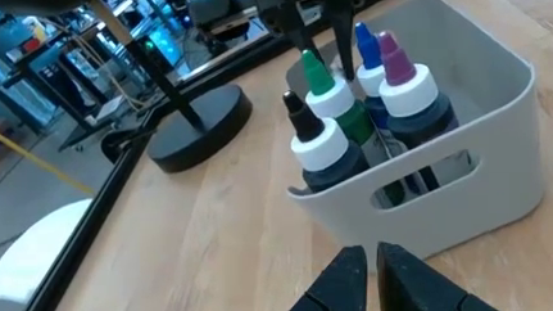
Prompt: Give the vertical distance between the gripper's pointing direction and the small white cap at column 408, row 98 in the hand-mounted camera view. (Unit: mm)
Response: up 23

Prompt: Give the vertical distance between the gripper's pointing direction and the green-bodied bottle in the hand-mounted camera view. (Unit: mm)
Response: up 17

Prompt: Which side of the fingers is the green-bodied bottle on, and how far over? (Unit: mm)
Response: left 9

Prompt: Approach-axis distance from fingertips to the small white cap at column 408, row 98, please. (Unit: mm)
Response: 119

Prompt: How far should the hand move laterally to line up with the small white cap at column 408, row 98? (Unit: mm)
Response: right 31

